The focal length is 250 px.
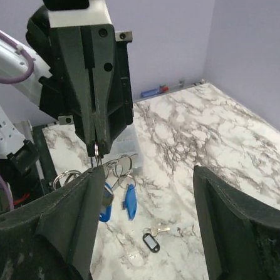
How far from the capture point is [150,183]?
66.2 cm

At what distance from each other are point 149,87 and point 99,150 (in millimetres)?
861

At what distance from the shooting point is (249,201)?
0.283ft

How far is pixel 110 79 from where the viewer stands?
0.218m

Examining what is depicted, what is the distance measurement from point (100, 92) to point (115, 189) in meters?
0.474

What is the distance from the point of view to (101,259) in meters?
0.520

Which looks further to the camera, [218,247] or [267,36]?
[267,36]

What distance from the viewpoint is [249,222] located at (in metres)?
0.062

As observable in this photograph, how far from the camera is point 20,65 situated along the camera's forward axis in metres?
0.362

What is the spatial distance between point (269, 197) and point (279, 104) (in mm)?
347

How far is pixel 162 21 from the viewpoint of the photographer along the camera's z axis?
2.845 ft

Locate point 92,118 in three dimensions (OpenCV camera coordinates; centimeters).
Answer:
(-3.7, -1.8, 20.1)

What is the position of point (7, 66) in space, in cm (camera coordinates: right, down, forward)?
(-19.1, -10.7, 36.6)

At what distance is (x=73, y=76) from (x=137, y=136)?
1.931 feet

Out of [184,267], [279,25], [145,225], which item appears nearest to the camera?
[184,267]

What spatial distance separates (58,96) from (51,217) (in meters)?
0.291

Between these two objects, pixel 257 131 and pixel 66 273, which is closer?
pixel 66 273

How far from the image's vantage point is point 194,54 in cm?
101.7

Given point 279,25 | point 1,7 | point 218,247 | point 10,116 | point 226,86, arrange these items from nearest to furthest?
point 218,247 → point 1,7 → point 279,25 → point 10,116 → point 226,86

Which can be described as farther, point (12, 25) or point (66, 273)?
point (12, 25)

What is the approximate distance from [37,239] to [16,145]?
0.534 m

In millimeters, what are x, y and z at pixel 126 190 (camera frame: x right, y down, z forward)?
(-35, 133, 648)

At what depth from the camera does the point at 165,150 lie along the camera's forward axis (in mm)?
754
